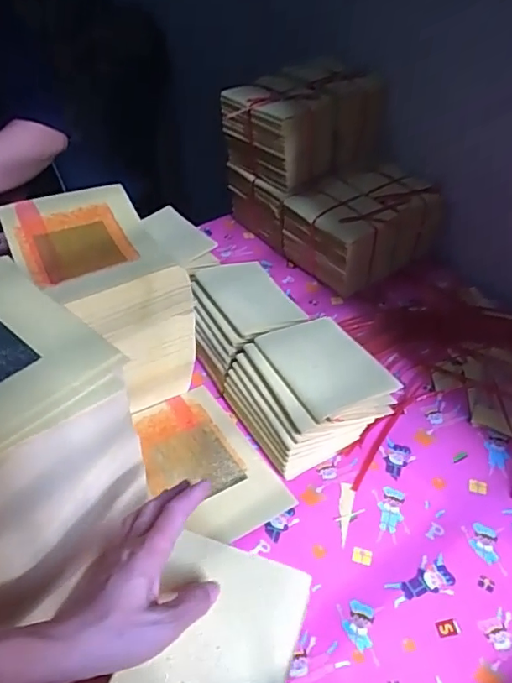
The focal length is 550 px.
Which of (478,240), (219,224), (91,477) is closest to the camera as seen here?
(91,477)

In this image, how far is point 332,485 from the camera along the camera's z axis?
672 mm

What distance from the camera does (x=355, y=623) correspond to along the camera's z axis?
1.836ft

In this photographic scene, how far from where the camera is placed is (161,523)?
39.2 cm

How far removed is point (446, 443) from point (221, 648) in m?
0.434

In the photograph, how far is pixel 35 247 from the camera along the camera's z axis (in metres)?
0.671

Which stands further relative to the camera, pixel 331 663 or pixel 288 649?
pixel 331 663

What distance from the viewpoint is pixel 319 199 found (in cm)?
90.0

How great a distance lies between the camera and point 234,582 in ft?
1.386

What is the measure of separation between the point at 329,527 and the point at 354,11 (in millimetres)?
700

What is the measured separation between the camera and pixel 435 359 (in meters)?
0.805

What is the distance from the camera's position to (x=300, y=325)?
29.05 inches

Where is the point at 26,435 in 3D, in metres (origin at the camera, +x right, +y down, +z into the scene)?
(-0.160, 0.065, 0.381)

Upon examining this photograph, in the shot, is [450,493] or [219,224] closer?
[450,493]

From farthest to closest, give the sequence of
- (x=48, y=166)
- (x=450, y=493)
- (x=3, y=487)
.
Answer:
(x=48, y=166)
(x=450, y=493)
(x=3, y=487)

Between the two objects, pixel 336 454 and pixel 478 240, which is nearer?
pixel 336 454

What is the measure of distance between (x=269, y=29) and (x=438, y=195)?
1.155 ft

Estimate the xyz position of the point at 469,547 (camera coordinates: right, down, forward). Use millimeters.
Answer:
(242, 233, 619)

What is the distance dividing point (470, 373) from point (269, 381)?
1.025 feet

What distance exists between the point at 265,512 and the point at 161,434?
175 millimetres

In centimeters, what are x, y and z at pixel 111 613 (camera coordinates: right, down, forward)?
(-9.0, 17.0, 34.2)

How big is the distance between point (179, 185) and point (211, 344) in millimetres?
874

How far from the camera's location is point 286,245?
0.965 metres
